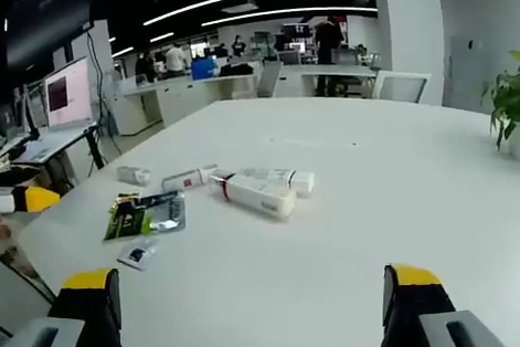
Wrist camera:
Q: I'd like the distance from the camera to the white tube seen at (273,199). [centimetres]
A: 35.3 cm
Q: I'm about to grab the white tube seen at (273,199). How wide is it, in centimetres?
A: 4.8 cm
